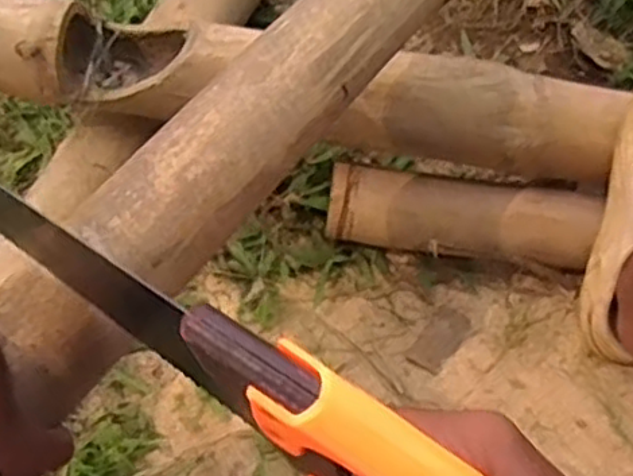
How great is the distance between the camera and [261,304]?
76.1 centimetres

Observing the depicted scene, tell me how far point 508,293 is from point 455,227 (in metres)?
0.089

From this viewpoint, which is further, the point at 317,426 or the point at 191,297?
the point at 191,297

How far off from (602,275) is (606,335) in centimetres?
5.5

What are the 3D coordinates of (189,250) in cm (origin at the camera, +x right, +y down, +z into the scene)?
(-7.5, 0.7, 48.7)

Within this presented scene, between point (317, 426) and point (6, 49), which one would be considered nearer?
point (317, 426)

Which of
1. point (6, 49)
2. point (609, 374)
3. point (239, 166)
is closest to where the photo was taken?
point (239, 166)

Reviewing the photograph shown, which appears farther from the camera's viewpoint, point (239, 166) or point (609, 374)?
point (609, 374)

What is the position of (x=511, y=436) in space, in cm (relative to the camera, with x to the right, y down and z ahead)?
(7.6, 7.7, 32.2)

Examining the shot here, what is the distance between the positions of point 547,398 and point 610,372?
6.6cm

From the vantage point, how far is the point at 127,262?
1.535ft

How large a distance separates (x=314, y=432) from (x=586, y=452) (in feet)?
1.511

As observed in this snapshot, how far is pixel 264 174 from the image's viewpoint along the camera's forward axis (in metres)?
0.517

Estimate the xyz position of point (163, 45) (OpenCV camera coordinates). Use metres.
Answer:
(-0.138, -0.173, 0.748)

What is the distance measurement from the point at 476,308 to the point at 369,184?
0.511 feet

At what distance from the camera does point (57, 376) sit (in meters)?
0.444

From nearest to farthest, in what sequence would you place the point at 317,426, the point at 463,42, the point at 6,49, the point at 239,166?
1. the point at 317,426
2. the point at 239,166
3. the point at 6,49
4. the point at 463,42

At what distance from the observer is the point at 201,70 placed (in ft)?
2.243

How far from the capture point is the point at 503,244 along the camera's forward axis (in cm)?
75.5

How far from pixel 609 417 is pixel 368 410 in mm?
469

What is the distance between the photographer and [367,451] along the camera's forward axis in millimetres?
321

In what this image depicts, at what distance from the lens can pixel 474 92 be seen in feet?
2.350

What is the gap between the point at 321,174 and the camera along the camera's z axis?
2.686ft
